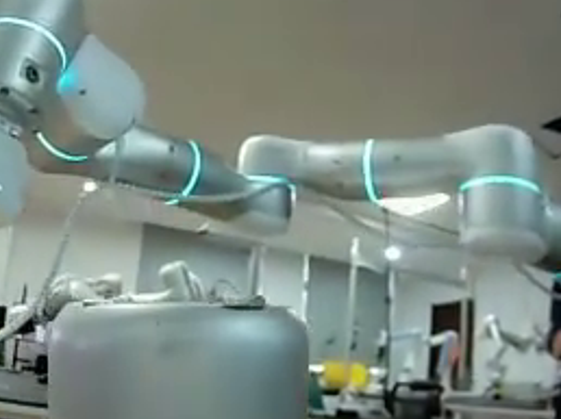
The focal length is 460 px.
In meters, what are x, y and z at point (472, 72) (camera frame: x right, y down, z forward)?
(1.220, -0.856, 2.605)

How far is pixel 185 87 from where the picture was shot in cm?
296.8

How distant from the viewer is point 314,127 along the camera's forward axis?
11.230ft

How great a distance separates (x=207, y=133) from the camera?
3.564m

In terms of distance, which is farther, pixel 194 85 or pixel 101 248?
pixel 101 248

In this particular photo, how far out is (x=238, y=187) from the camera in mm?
689

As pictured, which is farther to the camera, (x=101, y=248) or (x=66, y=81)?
(x=101, y=248)

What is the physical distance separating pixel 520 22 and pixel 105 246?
428.4 centimetres

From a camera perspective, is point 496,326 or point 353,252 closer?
point 496,326

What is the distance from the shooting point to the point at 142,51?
2.567m

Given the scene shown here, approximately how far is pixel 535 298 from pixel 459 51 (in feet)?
10.798

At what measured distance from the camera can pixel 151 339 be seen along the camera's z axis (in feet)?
0.221

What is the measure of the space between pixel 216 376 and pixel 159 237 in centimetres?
499.8

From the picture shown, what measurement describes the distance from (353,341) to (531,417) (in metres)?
2.764

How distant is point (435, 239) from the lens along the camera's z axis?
5.035 m

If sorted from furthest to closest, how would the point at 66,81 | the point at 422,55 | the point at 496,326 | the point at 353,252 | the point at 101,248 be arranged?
the point at 353,252, the point at 101,248, the point at 496,326, the point at 422,55, the point at 66,81

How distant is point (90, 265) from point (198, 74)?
263.0cm

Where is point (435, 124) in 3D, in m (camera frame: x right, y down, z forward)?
(1.164, -0.635, 3.246)

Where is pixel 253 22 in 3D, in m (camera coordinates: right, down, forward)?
(-0.110, -1.018, 2.363)

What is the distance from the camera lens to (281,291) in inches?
209.35

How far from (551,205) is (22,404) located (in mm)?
1456

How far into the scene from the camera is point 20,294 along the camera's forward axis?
4.004m

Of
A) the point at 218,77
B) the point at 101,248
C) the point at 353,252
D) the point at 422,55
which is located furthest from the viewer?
the point at 353,252
